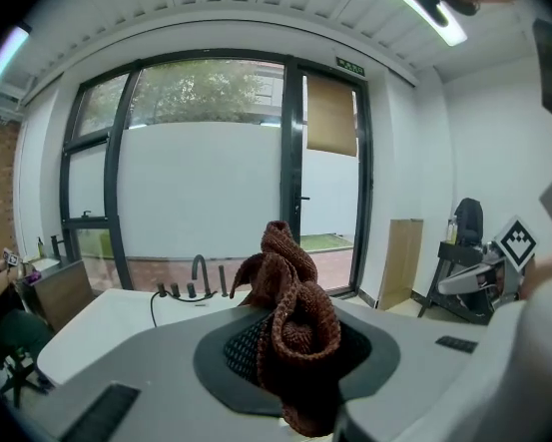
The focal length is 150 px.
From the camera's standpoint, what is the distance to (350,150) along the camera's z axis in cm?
137.2

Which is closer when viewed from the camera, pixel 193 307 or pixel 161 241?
pixel 193 307

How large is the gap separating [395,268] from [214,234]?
182.0cm

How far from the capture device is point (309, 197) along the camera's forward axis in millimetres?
1367

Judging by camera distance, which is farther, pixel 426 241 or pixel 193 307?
pixel 426 241

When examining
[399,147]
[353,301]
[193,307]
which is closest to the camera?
[193,307]

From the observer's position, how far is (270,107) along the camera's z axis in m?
1.219

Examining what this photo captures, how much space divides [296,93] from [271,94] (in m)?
0.245

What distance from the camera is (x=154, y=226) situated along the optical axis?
117.7 centimetres

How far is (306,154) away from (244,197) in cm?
69.3

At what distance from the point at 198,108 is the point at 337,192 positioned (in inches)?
60.69

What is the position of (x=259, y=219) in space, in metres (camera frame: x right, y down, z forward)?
(-0.150, -0.018, 1.327)

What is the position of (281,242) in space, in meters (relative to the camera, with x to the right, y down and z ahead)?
(0.005, 0.017, 0.118)

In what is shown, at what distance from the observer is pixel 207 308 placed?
0.803m

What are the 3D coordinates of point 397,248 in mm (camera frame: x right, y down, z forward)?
(1215, 274, 1214)

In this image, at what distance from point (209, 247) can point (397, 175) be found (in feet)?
6.187

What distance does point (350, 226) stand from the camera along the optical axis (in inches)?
58.66

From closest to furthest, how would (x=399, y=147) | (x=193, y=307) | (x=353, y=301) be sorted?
1. (x=193, y=307)
2. (x=399, y=147)
3. (x=353, y=301)

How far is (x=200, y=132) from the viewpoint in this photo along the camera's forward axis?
115.2cm

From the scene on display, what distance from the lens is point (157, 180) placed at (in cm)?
113.8

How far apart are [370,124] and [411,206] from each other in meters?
1.014

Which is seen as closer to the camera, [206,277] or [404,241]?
[206,277]

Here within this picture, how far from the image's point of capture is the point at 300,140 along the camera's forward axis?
1.254 m
